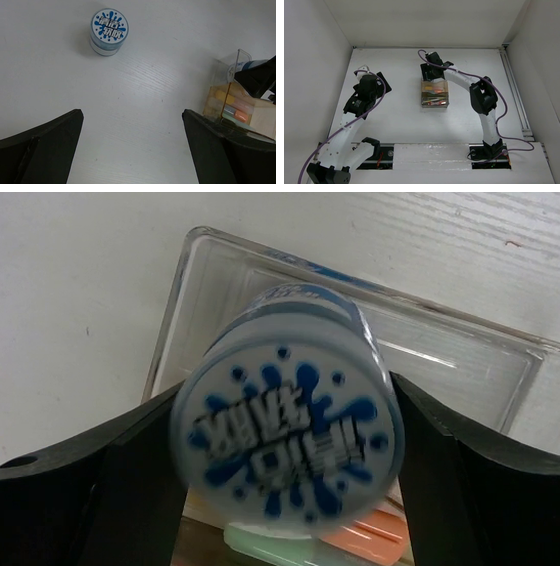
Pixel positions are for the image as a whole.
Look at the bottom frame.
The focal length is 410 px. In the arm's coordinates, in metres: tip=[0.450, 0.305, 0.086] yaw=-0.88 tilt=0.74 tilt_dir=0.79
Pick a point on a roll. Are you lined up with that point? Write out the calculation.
Roll: pixel (285, 436)
Where the gripper would land if lowered straight down: (294, 384)
Error right in the image: about 0.005 m (measured in the arm's xy plane; from this camera angle, the point appears left of the landing spot)
Error up in the image: about 0.002 m
Image right, in the arm's axes = (cos(yaw), sin(yaw)) = (cos(-0.88), sin(-0.88)) = (0.637, -0.771)
Image up, in the arm's axes = (-sin(yaw), cos(yaw)) = (0.771, 0.637)
Move = error right * image right + error up * image up = 0.005 * (0.637, -0.771) + 0.002 * (0.771, 0.637) = (0.005, -0.003) m
Target = tip + move = (0.450, 0.305) + (0.005, -0.003) = (0.455, 0.302) m
Distance to move = sqrt(0.005^2 + (-0.003)^2) = 0.006 m
Lined up (within 0.02 m)? 0.006 < 0.02, so yes
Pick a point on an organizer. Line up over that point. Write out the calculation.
Organizer: pixel (440, 360)
Where the gripper would land if lowered straight down: (294, 384)
Error right in the image: about 0.064 m
Error up in the image: about -0.001 m
Image right, in the arm's axes = (cos(yaw), sin(yaw)) = (cos(-0.88), sin(-0.88)) = (0.637, -0.771)
Image up, in the arm's axes = (-sin(yaw), cos(yaw)) = (0.771, 0.637)
Move = error right * image right + error up * image up = 0.064 * (0.637, -0.771) + (-0.001) * (0.771, 0.637) = (0.040, -0.050) m
Target = tip + move = (0.450, 0.305) + (0.040, -0.050) = (0.490, 0.255) m
Distance to move = sqrt(0.040^2 + (-0.050)^2) = 0.064 m
Lined up already (within 0.02 m)? 0.064 >= 0.02, so no
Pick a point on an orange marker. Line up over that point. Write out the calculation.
Orange marker: pixel (357, 544)
Where the gripper would land if lowered straight down: (294, 384)
Error right in the image: about 0.024 m
Error up in the image: about -0.090 m
Image right, in the arm's axes = (cos(yaw), sin(yaw)) = (cos(-0.88), sin(-0.88)) = (0.637, -0.771)
Image up, in the arm's axes = (-sin(yaw), cos(yaw)) = (0.771, 0.637)
Move = error right * image right + error up * image up = 0.024 * (0.637, -0.771) + (-0.090) * (0.771, 0.637) = (-0.054, -0.076) m
Target = tip + move = (0.450, 0.305) + (-0.054, -0.076) = (0.396, 0.229) m
Distance to move = sqrt((-0.054)^2 + (-0.076)^2) = 0.093 m
Lined up already (within 0.02 m)? 0.093 >= 0.02, so no
